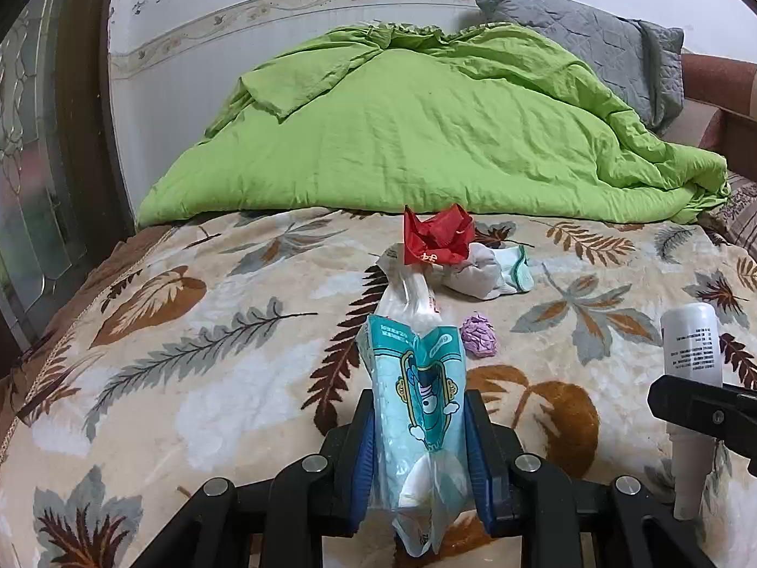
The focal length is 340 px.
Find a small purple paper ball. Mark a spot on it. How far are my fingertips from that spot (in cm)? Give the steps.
Where the fingertips would meet: at (421, 400), depth ≈ 13.1 cm
Small purple paper ball: at (478, 334), depth ≈ 24.9 cm
Ahead = object depth − fingertip depth = 24.9 − 13.1 = 11.8 cm
Right of the fingertips ≈ 4.3 cm
Down from the fingertips ≈ -1.9 cm
Straight-line distance = √(ahead² + right² + down²) = √(11.8² + 4.3² + (-1.9)²) = 12.7 cm
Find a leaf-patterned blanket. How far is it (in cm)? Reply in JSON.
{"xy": [206, 332], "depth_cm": 26.8}
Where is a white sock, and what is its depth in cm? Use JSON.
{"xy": [486, 275], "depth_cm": 29.2}
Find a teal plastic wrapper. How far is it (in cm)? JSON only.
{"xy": [416, 386], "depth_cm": 11.5}
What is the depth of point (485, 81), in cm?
61.3
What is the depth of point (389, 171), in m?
0.496
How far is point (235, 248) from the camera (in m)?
0.397
